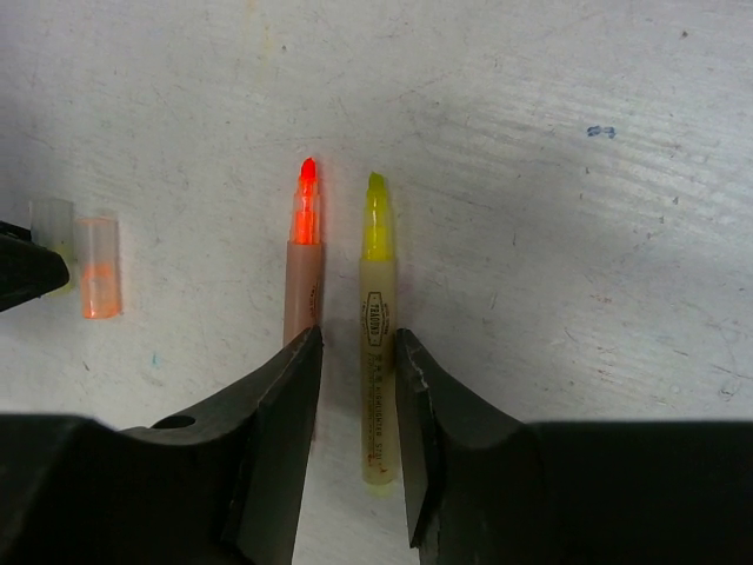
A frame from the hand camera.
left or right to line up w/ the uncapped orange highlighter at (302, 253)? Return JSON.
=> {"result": "left"}
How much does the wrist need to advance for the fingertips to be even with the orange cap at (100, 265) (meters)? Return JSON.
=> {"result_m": 0.037}
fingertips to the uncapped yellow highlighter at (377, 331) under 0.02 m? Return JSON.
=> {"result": true}
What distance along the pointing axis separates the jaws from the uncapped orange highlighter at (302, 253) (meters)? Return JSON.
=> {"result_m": 0.019}
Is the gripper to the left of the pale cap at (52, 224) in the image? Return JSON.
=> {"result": false}
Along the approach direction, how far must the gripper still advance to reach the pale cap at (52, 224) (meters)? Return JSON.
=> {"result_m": 0.058}
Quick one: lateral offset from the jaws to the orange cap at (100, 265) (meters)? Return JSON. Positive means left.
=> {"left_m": 0.101}
